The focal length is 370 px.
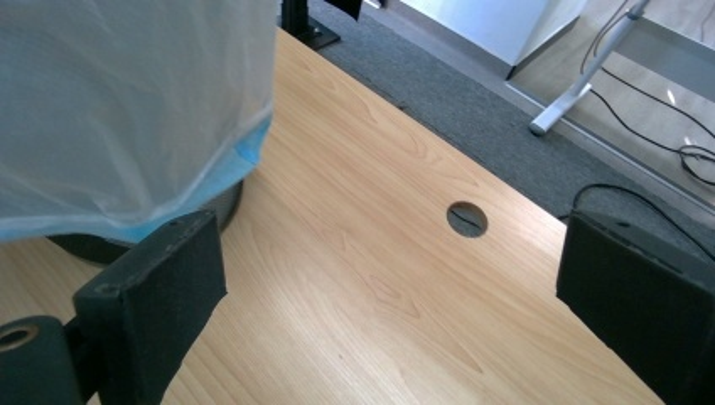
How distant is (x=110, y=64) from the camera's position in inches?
6.21

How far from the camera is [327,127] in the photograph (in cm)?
48.0

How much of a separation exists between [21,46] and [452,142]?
1.347m

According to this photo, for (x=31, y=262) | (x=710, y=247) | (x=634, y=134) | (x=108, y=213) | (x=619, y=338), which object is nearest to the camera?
(x=619, y=338)

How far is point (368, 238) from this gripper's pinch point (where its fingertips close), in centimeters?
28.2

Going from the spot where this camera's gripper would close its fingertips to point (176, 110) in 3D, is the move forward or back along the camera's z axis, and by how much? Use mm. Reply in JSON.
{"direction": "forward", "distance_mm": 84}

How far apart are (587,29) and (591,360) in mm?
2294

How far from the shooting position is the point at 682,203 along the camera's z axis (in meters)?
1.354

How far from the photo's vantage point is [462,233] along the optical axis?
416 mm

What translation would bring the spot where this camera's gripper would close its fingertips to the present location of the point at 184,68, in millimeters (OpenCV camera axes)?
(-96, -74, 72)

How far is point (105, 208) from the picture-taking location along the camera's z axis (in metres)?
0.203

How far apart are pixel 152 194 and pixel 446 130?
51.52 inches

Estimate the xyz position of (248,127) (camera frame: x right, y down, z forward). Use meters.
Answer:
(-0.089, -0.061, 0.300)

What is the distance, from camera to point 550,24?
1.634 metres

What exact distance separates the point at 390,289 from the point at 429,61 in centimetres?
151.3

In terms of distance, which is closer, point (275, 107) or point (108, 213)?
point (108, 213)

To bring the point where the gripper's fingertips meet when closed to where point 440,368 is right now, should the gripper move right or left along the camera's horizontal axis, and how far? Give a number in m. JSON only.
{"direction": "right", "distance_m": 0.066}

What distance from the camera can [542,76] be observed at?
5.615 feet

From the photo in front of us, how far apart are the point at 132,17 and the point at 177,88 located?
0.041 metres

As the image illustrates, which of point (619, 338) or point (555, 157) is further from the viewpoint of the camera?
point (555, 157)

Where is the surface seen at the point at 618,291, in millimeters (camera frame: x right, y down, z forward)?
(54, 19, 76)

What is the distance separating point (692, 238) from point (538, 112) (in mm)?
704

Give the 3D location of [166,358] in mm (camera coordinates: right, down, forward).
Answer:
(-36, 29, 68)

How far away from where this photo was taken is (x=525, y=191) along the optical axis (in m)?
1.285

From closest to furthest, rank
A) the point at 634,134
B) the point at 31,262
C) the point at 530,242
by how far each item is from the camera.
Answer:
the point at 31,262
the point at 530,242
the point at 634,134

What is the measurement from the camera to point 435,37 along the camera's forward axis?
1.772 m

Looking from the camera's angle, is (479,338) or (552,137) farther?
(552,137)
